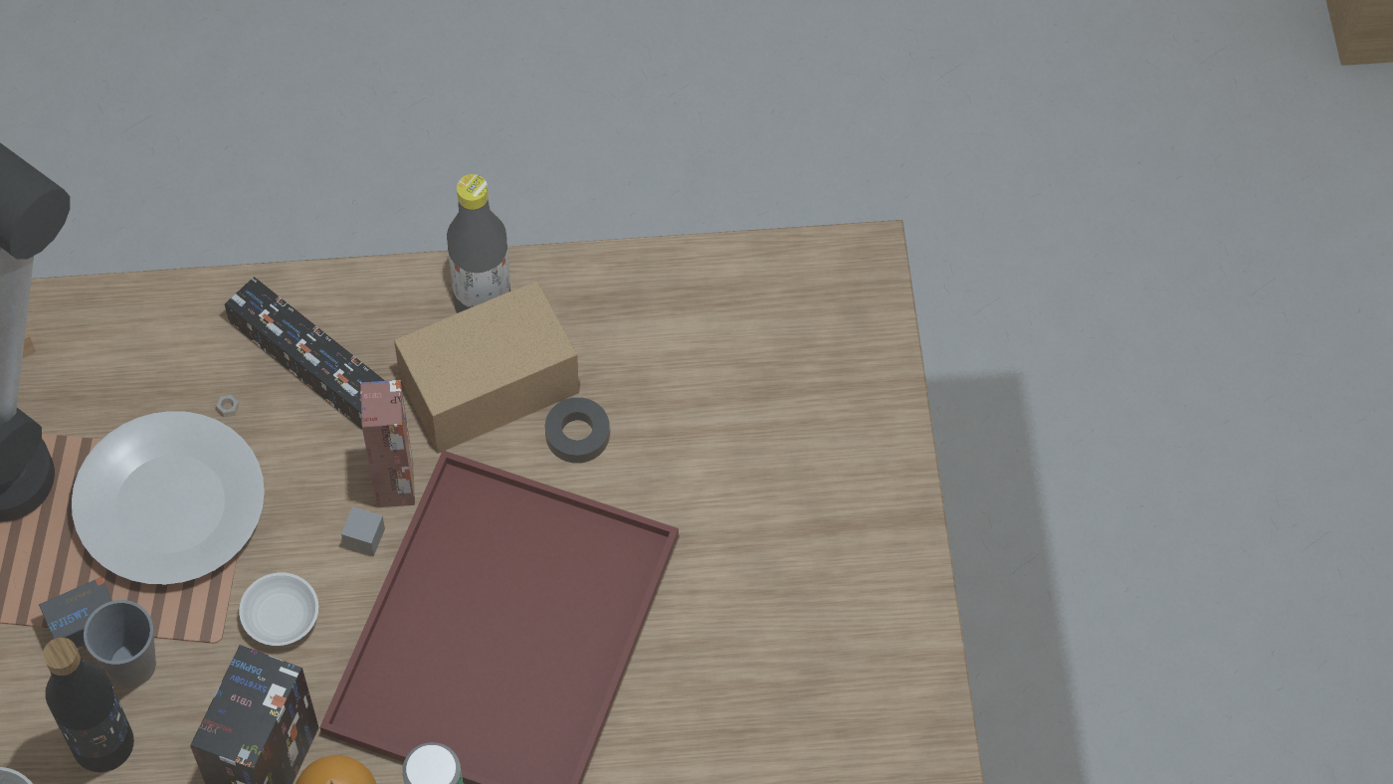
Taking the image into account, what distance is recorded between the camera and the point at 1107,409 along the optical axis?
3880 millimetres

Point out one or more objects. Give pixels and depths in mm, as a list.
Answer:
- bottle (477, 248): 2794 mm
- nut (228, 411): 2866 mm

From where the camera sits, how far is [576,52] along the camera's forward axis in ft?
13.556

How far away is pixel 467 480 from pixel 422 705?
246 mm

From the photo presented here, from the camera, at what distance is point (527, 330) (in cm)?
283.1

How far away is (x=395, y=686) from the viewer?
2741mm

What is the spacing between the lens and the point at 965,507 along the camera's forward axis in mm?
3806

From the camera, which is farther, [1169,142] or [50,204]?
[1169,142]

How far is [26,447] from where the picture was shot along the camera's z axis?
273.9 centimetres

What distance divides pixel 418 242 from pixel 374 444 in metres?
1.304

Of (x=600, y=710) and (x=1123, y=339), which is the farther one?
(x=1123, y=339)

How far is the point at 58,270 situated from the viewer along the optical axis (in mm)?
3945

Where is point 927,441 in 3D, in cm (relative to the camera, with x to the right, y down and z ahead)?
(23.7, 5.1, 287.9)

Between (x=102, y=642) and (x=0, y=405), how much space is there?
0.249 metres

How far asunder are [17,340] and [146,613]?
287 millimetres

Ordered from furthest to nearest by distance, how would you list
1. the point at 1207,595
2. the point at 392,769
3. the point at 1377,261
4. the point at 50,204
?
the point at 1377,261 > the point at 1207,595 > the point at 392,769 > the point at 50,204

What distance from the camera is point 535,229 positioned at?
3992 millimetres

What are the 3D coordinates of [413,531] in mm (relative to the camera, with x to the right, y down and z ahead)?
(-282, 139, 2801)
